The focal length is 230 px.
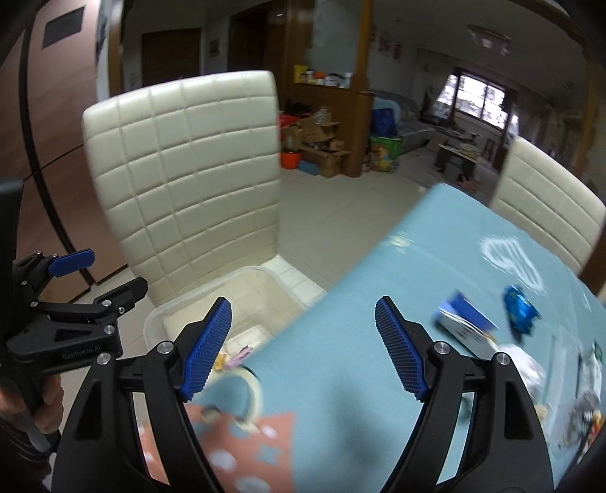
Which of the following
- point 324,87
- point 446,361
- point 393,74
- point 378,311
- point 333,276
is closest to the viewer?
point 446,361

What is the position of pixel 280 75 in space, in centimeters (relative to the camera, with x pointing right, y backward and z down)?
(-23.4, -201.9, -179.5)

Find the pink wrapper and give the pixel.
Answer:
(239, 357)

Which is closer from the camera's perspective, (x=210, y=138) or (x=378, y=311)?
(x=378, y=311)

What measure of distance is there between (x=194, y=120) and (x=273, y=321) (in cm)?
43.7

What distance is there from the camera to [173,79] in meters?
2.60

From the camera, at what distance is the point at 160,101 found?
11.56 inches

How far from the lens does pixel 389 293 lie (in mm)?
229

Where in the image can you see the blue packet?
(521, 309)

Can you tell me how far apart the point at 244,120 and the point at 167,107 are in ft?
0.52

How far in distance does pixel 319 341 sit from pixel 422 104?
6066 millimetres

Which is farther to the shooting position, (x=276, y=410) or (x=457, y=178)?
(x=457, y=178)

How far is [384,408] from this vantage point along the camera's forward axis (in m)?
0.14

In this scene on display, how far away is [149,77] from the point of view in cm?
228.8

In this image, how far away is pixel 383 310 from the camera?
0.344 feet

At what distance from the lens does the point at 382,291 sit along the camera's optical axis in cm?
23.1

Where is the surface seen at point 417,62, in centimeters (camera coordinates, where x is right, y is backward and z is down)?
(272.0, -373.9, -427.0)

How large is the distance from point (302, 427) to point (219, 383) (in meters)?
0.07

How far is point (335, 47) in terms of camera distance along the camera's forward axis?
1.92m
